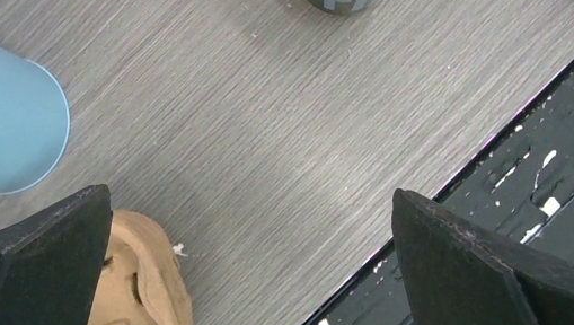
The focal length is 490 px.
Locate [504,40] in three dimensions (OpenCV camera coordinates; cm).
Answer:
(15.8, -8.9, 35.9)

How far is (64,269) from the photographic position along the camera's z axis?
112mm

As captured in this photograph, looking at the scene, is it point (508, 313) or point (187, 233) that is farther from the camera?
point (187, 233)

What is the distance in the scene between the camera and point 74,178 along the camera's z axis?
35.5 cm

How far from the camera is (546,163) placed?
353mm

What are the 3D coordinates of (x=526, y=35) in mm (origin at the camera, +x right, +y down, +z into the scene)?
(173, -92, 358)

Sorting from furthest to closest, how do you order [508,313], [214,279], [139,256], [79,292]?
1. [214,279]
2. [139,256]
3. [79,292]
4. [508,313]

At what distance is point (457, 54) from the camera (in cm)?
35.8

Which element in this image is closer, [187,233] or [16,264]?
[16,264]

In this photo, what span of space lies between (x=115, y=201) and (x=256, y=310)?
13.0 centimetres

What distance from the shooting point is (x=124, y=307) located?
31.6 centimetres

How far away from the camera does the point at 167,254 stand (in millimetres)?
294

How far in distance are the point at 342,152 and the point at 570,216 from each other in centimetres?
16.3

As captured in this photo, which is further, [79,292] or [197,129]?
[197,129]

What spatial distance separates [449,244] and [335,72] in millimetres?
263

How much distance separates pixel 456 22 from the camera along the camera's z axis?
0.36m

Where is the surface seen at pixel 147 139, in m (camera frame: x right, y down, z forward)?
(-0.104, -0.017, 0.356)

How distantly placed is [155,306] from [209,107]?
149 mm

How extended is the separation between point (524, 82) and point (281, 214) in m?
0.20

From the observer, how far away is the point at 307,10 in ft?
1.18

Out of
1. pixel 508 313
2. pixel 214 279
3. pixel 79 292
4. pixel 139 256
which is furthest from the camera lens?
pixel 214 279

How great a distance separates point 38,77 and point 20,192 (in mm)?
89

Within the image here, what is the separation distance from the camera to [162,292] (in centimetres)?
27.0
